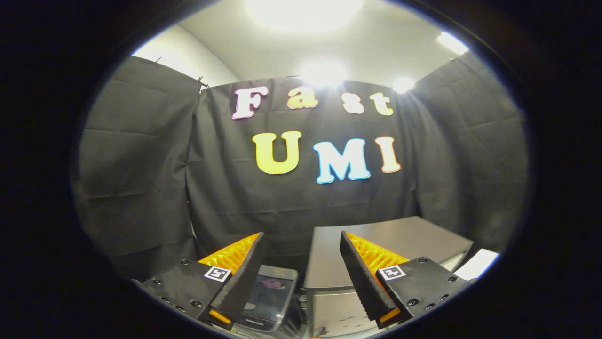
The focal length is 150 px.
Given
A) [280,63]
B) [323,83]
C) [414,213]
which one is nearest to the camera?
[414,213]

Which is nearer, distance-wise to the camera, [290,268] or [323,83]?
[290,268]

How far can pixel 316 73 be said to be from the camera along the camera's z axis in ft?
6.76

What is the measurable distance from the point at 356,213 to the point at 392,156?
538 mm

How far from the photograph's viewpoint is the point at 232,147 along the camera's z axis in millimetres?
876

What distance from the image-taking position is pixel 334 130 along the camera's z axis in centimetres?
98.4

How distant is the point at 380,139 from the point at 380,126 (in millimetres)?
124

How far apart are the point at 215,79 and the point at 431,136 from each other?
2.19 metres

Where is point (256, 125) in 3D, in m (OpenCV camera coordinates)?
(-0.335, -0.362, 0.949)

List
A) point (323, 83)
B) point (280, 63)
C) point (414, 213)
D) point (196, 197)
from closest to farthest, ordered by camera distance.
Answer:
point (196, 197) → point (414, 213) → point (323, 83) → point (280, 63)

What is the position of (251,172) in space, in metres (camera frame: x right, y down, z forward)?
(-0.331, 0.005, 0.899)

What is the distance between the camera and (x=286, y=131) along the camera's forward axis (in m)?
0.98

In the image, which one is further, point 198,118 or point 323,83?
point 323,83

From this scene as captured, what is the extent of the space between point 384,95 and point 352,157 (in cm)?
80.1

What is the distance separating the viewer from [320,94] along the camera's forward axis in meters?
1.01

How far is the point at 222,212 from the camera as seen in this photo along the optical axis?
794 millimetres

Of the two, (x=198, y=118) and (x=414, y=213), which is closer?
(x=198, y=118)

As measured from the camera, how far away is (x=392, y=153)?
0.98m

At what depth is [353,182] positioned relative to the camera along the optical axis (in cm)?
95.2

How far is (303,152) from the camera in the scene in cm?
97.5

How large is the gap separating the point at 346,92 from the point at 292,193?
38.88 inches

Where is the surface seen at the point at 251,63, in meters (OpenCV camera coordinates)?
(-0.803, -1.868, 1.569)

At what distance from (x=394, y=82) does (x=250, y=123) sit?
2.96m
